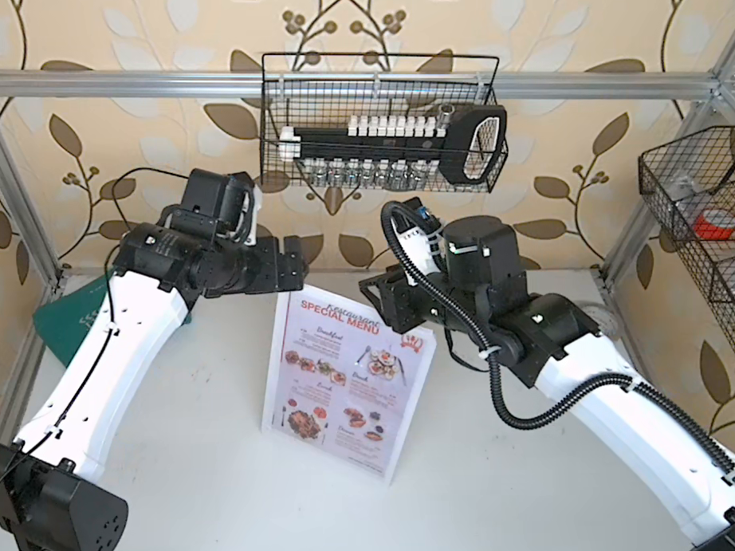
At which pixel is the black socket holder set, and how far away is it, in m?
(463, 144), 0.858 m
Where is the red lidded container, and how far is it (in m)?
(713, 225), 0.822 m
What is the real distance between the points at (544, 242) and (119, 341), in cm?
96.1
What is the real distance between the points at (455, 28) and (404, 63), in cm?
8.7
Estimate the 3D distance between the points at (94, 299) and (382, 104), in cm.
63.1
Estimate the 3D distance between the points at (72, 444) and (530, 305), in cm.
42.9
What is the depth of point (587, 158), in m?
1.058
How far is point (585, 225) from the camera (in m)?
1.177
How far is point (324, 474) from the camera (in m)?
0.939
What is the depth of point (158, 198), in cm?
113.4
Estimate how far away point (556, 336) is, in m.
0.534
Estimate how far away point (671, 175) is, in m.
0.880
